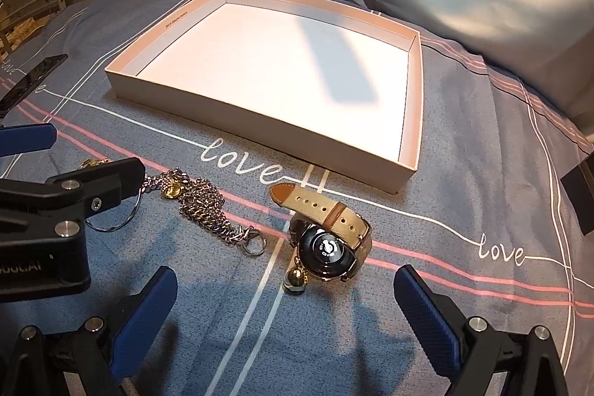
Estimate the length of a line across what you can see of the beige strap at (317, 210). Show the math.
Real size ≈ 1.5 cm
Edge pixels: (312, 220), (326, 196)
Size in pixels = sqrt((326 - 312)^2 + (220 - 196)^2) = 28 px
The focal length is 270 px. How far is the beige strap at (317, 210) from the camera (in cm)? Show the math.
Depth = focal length * real size / size in pixels = 270 * 1.5 / 28 = 14.5 cm
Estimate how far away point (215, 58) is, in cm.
26.4
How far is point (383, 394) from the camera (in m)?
0.124
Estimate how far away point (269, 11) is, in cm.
32.7
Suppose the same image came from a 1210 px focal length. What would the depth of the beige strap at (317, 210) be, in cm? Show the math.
Depth = focal length * real size / size in pixels = 1210 * 1.5 / 28 = 64.8 cm
